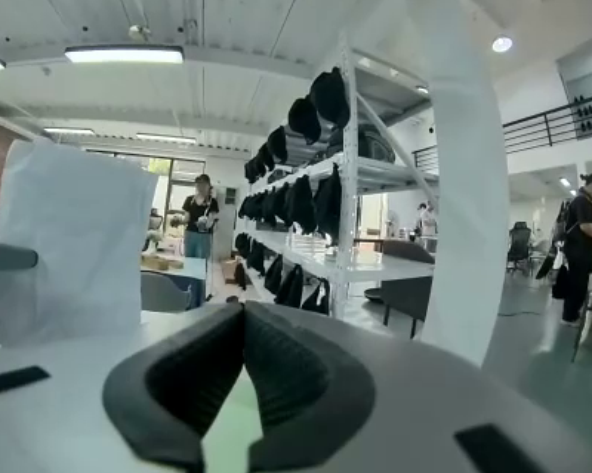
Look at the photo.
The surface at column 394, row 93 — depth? 96.7 cm
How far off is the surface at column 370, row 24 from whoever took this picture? 118.1 cm
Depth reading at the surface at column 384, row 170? 90.2 cm
